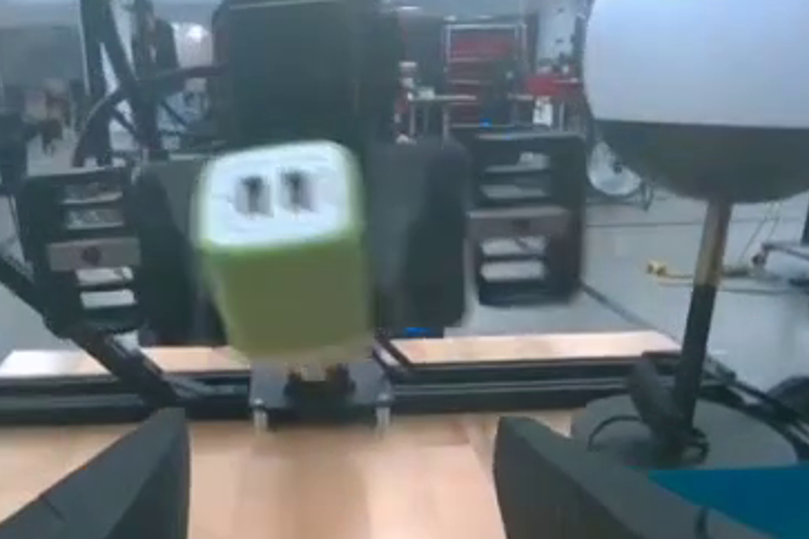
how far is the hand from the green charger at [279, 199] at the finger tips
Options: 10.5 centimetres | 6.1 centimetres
6.1 centimetres
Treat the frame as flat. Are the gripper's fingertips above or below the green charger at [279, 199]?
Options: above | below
below
